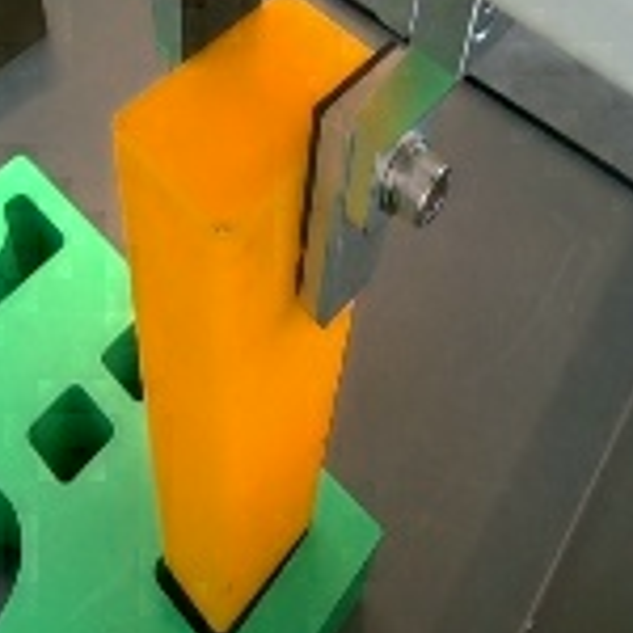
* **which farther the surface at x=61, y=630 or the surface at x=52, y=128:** The surface at x=52, y=128
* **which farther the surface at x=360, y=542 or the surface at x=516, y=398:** The surface at x=516, y=398
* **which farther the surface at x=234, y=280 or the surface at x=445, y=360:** The surface at x=445, y=360
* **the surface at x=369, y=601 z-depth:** 28.8 centimetres
